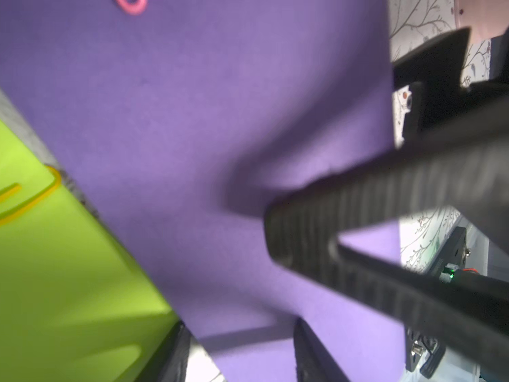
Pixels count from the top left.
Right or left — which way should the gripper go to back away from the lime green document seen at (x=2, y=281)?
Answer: Right
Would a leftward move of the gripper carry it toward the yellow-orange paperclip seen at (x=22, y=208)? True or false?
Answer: True
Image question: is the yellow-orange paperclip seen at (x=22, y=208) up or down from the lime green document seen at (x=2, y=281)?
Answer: Up
